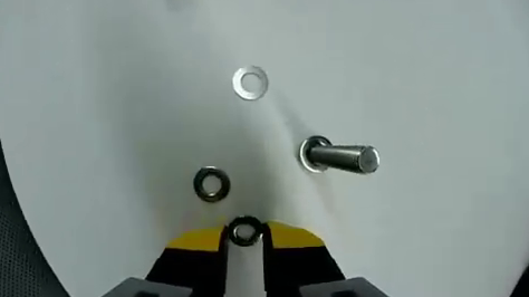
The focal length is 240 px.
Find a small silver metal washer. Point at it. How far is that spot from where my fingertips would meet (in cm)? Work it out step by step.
Where the fingertips would meet: at (256, 218), depth ~ 12.8 cm
Small silver metal washer: at (247, 94), depth ~ 13.0 cm
Forward = object depth - fingertip depth = 13.0 - 12.8 = 0.2 cm
Right of the fingertips ~ -0.6 cm
Down from the fingertips ~ -7.1 cm
Straight-line distance = sqrt(forward**2 + right**2 + down**2) = sqrt(0.2**2 + (-0.6)**2 + (-7.1)**2) = 7.1 cm
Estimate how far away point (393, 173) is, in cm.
12.5
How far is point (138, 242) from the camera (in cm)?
12.2
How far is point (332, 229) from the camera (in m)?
0.12
